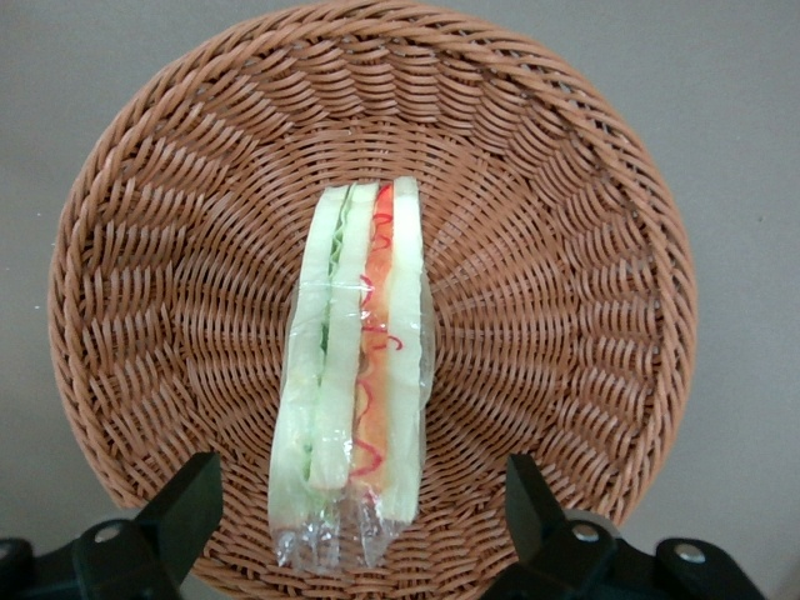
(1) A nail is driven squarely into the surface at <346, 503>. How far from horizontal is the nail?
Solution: 76 degrees
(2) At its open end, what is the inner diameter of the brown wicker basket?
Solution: 10.5 inches
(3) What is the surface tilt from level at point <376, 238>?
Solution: 38 degrees
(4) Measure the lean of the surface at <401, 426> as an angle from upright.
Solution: 51 degrees
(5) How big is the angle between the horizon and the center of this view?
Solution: 80 degrees
